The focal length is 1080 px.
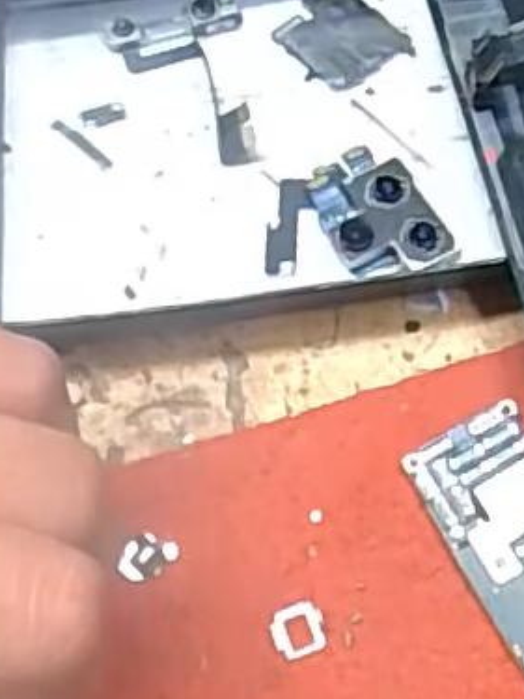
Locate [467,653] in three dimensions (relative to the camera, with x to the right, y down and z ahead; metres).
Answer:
(0.039, 0.057, 0.210)

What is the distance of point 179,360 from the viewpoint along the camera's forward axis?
0.245 meters

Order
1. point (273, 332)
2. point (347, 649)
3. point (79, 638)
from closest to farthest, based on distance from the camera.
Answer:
point (79, 638) → point (347, 649) → point (273, 332)

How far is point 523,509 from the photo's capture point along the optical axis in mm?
216

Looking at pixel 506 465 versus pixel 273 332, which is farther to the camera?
pixel 273 332

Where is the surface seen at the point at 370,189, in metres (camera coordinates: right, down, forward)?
(0.025, -0.037, 0.247)

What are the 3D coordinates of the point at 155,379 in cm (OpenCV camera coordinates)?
(-2.3, 0.6, 24.5)

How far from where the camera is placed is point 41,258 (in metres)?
0.256

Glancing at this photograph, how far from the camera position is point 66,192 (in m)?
0.264

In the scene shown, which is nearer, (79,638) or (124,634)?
(79,638)

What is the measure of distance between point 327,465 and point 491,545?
3.7cm

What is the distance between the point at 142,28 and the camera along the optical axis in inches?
10.93

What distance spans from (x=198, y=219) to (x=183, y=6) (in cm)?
6.5

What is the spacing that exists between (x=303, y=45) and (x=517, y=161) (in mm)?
69

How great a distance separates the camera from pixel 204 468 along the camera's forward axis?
23.0 centimetres

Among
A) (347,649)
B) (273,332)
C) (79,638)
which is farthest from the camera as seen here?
(273,332)

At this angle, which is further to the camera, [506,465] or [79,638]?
[506,465]

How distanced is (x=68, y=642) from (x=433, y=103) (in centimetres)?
16.1

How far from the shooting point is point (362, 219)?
24.4 centimetres

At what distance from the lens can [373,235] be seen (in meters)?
0.242

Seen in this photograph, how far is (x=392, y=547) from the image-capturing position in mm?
221

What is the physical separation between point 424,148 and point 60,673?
5.97 inches

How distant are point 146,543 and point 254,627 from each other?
0.088 ft
